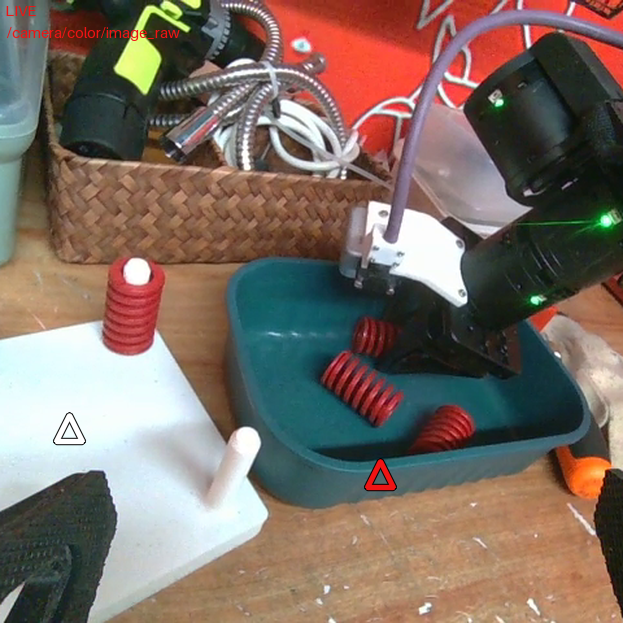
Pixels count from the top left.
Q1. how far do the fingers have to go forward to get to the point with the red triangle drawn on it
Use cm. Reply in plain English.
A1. Depth-wise, along the approach, the point with the red triangle drawn on it lies in front of the fingers by 12.7 centimetres.

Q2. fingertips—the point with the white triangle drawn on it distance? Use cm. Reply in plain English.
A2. The gap between the jaw tips and the point with the white triangle drawn on it is about 21.7 centimetres.

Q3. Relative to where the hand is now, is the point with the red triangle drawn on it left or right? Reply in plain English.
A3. In this image, the point with the red triangle drawn on it sits on the gripper's right.

